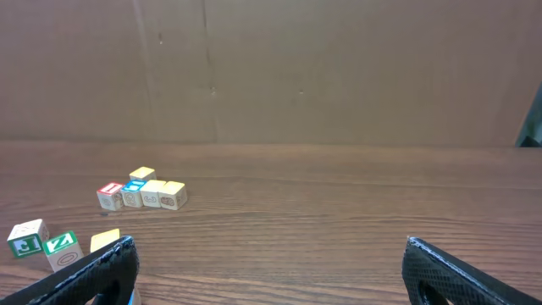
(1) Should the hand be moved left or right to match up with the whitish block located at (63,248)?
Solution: left
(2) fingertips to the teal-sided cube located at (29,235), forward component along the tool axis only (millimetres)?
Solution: 187mm
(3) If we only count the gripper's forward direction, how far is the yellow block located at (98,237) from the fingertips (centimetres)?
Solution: 18.0cm
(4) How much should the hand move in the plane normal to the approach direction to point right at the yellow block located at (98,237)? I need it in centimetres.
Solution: 20.4cm to the left / 15.8cm down
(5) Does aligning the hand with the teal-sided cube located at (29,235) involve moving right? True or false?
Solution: false
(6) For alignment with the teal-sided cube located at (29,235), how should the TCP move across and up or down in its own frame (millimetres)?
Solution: 295mm to the left / 162mm down
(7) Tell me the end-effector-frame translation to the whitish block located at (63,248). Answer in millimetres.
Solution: 236mm to the left / 159mm down / 163mm forward
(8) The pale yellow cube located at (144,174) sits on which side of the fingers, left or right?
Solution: left
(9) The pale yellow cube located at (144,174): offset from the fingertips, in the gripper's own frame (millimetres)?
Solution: 210mm to the left / 154mm down / 328mm forward
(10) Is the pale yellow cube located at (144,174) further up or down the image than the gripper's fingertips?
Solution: up
